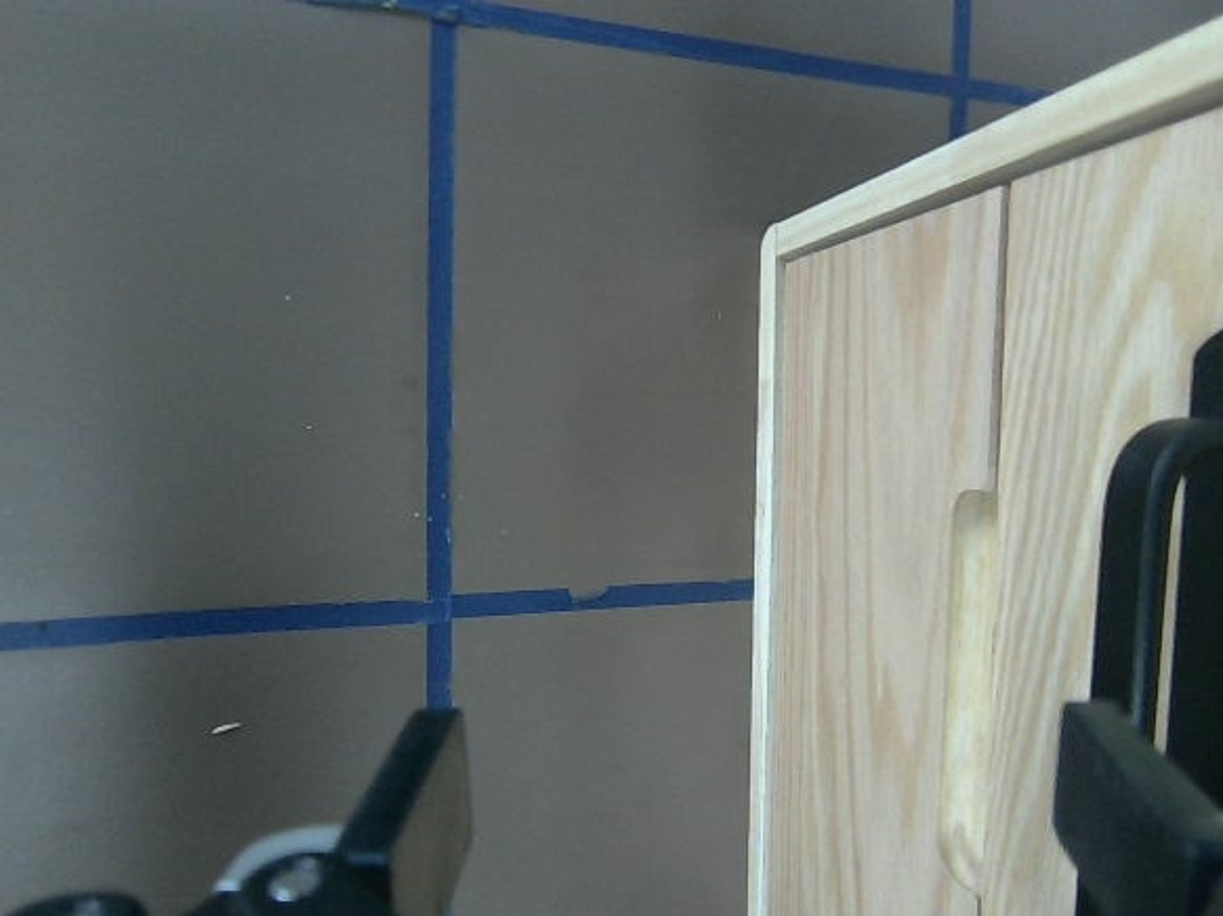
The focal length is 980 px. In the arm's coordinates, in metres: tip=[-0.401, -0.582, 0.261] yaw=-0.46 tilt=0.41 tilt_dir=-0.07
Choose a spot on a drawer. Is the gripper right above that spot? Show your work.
Drawer: at (1072, 421)
Going straight down, the gripper lands at: (497, 566)
Error right in the image ~ 0.113 m
Error up in the image ~ 0.053 m
Image right, in the arm's axes = (cos(yaw), sin(yaw)) = (cos(-0.46), sin(-0.46)) = (0.896, -0.444)
Image up, in the arm's axes = (-sin(yaw), cos(yaw)) = (0.444, 0.896)
Move = error right * image right + error up * image up = 0.113 * (0.896, -0.444) + 0.053 * (0.444, 0.896) = (0.125, -0.003) m
Goal = tip + move = (-0.401, -0.582) + (0.125, -0.003) = (-0.276, -0.585) m
Distance to move = sqrt(0.125**2 + (-0.003)**2) = 0.125 m
Lined up (within 0.02 m)? 0.125 >= 0.02, so no
